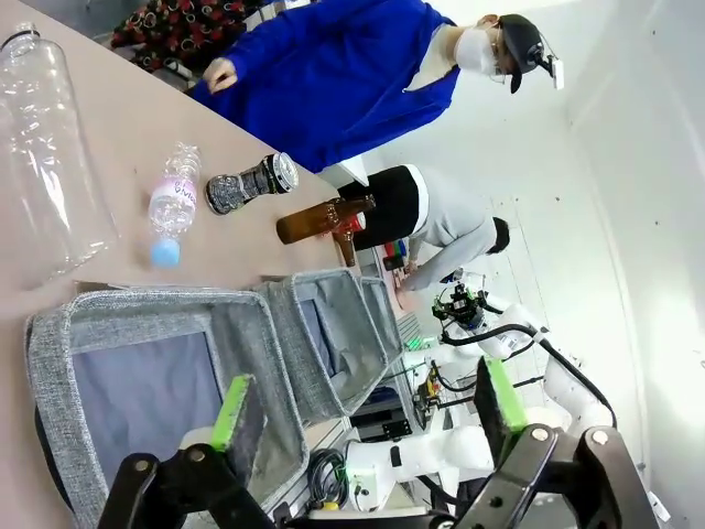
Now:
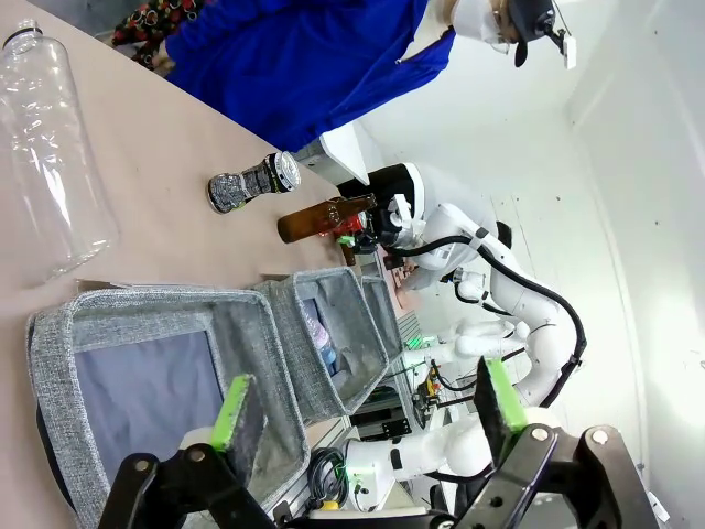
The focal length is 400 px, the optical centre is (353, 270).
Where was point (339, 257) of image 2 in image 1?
[338, 258]
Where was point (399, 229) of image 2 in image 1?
moved
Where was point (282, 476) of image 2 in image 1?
[281, 477]
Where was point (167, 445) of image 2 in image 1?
[167, 446]
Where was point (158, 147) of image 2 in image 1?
[156, 148]
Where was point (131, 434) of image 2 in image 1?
[130, 436]
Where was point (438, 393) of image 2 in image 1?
[439, 394]
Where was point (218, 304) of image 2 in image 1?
[217, 305]
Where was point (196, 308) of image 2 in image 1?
[195, 309]
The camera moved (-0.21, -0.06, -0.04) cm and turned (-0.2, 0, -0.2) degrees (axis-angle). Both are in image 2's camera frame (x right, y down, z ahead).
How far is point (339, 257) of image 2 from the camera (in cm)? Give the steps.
Same point in image 1: (338, 258)
Lens distortion: small
With the camera's turn undone = (338, 258) rotated by (0.2, 0, 0.2) degrees = (338, 257)
Disparity in x = 338 - 339 = -1 px, too small to triangulate
Depth ≈ 107.0 cm
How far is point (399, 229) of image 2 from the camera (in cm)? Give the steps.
Same point in image 1: it moved, so can't triangulate
Depth ≈ 99.7 cm
